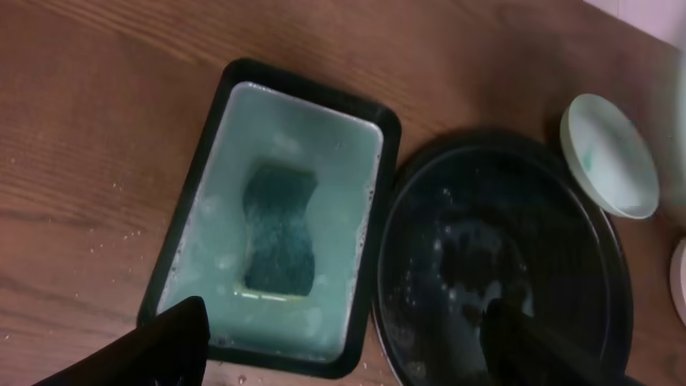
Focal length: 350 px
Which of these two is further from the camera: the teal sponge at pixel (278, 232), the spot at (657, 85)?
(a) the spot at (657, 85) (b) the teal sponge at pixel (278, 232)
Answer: a
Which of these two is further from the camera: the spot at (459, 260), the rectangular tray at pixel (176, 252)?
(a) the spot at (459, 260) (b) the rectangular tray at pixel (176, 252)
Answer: a
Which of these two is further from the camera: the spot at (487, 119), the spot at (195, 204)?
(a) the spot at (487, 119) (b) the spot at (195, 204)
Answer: a
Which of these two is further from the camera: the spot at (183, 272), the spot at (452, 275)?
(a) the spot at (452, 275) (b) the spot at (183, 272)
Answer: a
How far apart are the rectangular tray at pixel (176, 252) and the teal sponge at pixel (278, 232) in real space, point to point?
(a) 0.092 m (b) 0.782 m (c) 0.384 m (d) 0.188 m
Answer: a
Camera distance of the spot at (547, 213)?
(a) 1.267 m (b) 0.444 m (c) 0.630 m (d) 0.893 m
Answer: b
